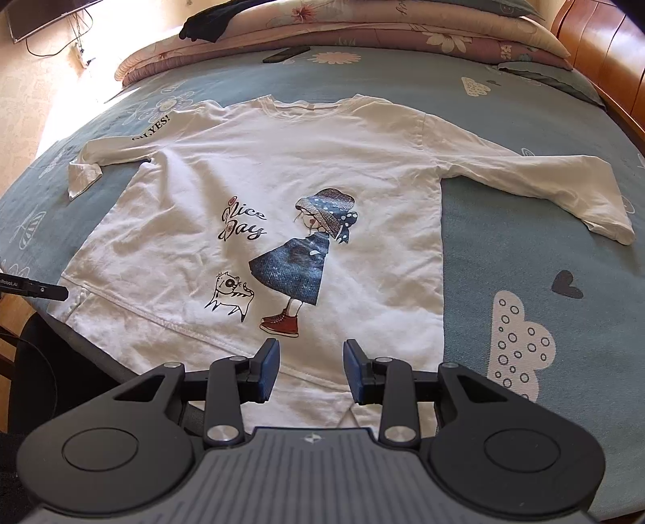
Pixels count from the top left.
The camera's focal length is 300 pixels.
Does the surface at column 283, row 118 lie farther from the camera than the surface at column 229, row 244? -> yep
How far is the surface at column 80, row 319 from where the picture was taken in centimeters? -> The photo places the surface at column 80, row 319 at a depth of 28.7 cm.
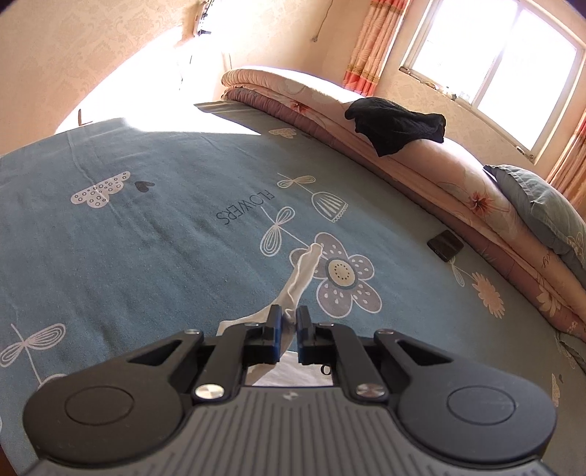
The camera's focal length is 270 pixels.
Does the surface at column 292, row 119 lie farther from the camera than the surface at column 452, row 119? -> nope
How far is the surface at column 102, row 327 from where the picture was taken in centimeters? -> The photo places the surface at column 102, row 327 at a depth of 26.4 cm.
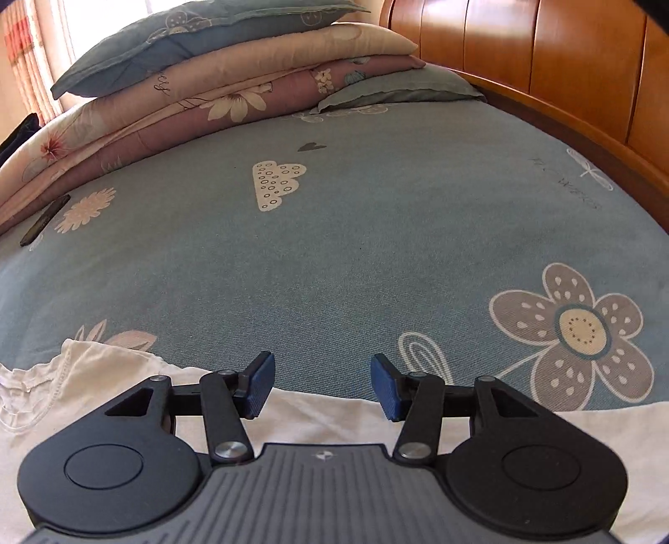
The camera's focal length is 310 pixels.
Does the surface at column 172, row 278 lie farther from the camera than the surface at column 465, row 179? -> nope
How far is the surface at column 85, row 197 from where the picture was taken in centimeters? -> The photo places the surface at column 85, row 197 at a depth of 49.7 cm.
